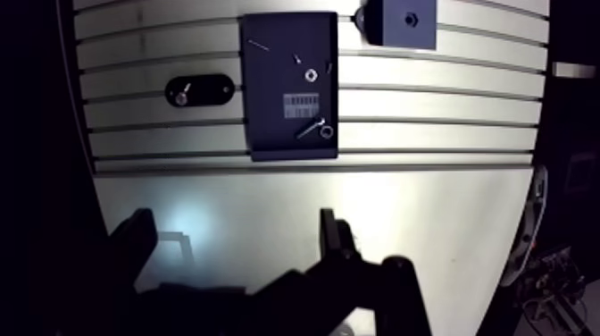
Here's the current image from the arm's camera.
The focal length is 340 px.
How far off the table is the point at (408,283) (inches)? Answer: about 16.1 in
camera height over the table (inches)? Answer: about 19.5 in
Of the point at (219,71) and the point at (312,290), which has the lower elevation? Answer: the point at (219,71)
